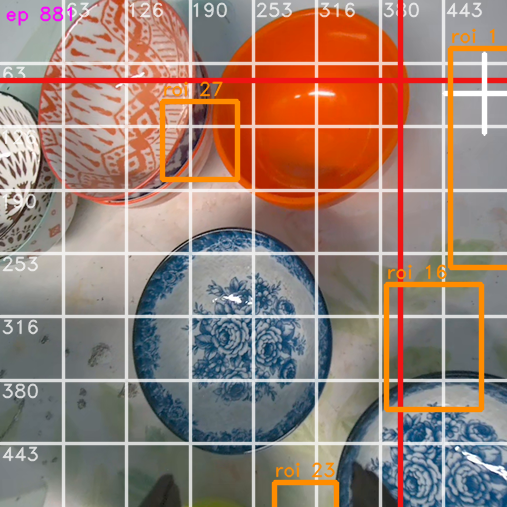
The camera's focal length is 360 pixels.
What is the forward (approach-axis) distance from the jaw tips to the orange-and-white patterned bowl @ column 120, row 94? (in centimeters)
22.5 cm

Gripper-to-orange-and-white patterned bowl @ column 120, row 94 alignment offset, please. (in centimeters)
10.2 cm left, 8.8 cm up

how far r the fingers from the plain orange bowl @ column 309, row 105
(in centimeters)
22.9 cm

